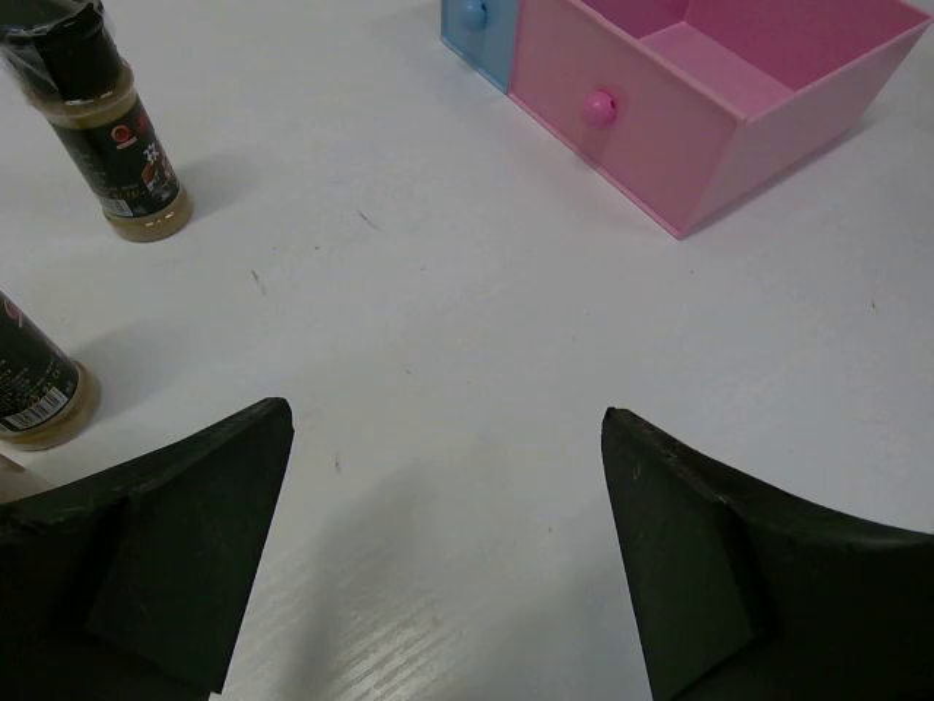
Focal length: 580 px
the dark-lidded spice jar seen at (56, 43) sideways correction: left by 142 millimetres
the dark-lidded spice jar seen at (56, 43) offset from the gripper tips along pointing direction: 131 millimetres
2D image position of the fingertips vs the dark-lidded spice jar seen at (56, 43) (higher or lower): lower
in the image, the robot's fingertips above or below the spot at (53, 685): above
